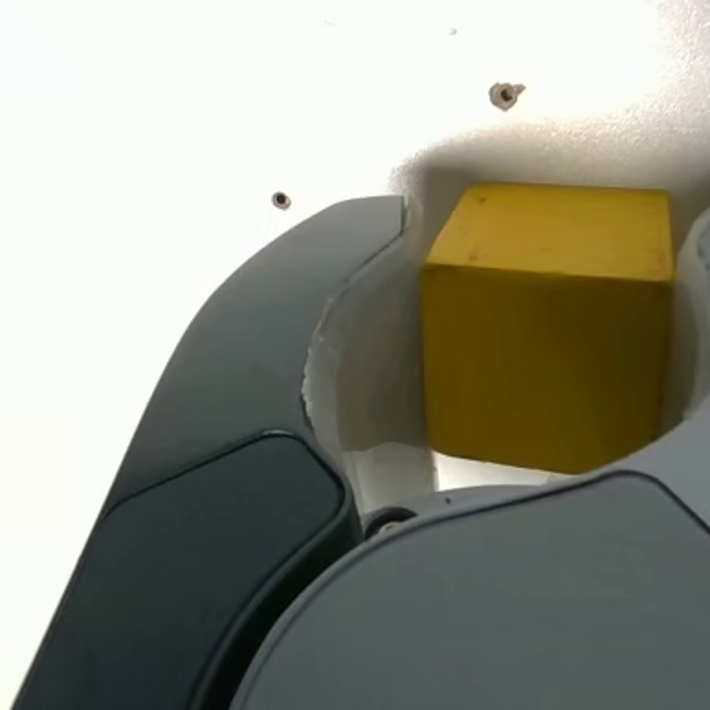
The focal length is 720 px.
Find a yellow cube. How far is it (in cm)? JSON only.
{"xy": [547, 279], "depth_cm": 11.1}
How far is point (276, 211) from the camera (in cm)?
16.5
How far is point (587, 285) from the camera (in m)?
0.109
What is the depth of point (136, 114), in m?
0.164
